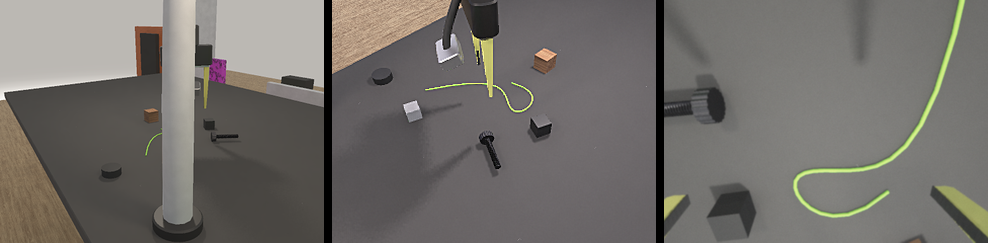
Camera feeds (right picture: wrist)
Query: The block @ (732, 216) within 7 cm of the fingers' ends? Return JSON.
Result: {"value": false}
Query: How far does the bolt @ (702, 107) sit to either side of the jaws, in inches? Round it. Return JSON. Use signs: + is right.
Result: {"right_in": -3}
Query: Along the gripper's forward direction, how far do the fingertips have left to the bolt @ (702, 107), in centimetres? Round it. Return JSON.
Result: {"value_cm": 7}
